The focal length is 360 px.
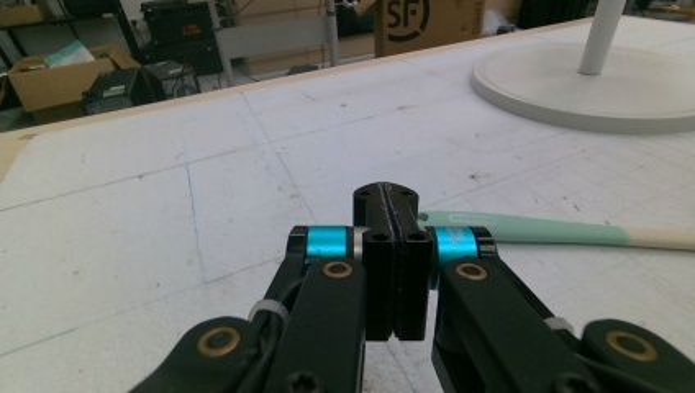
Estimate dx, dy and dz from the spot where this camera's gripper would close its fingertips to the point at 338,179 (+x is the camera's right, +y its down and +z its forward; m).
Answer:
(-0.016, -0.019, 0.123)

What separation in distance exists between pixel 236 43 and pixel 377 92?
5.127 feet

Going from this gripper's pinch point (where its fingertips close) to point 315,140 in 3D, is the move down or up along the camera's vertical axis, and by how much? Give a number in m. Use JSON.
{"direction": "up", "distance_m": 0.053}

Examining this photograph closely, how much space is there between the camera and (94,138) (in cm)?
31.4

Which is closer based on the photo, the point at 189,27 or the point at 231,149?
the point at 231,149

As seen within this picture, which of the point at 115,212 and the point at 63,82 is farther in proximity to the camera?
the point at 63,82

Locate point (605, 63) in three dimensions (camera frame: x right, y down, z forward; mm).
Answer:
(256, -133, 350)

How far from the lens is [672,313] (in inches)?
5.61

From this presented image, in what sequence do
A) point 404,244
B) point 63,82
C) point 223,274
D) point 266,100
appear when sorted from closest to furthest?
point 404,244 < point 223,274 < point 266,100 < point 63,82

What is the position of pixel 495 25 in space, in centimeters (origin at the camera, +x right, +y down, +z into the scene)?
(83.8, -97.2, 200.2)

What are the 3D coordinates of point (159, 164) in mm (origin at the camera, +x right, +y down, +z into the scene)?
(-142, -25, 269)

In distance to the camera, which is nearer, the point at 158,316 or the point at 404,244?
the point at 404,244

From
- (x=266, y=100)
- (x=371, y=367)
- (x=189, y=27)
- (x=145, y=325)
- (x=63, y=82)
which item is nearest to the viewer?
(x=371, y=367)

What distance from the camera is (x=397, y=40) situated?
171.2 cm

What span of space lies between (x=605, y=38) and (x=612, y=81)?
0.037 m

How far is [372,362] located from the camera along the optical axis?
0.442 ft

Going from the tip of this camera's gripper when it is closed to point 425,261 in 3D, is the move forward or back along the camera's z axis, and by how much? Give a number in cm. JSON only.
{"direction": "back", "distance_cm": 3.6}

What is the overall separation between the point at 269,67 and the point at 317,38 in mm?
724

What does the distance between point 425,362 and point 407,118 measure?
21.4 centimetres

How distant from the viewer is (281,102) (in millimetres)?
351

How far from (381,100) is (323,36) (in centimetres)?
168.9

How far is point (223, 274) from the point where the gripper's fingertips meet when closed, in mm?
99

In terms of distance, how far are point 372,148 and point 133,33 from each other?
2.761 metres

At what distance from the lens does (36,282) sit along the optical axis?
0.179 metres

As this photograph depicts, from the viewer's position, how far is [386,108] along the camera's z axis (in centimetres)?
32.2

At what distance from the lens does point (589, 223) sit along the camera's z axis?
0.612ft

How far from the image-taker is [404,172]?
0.238 m
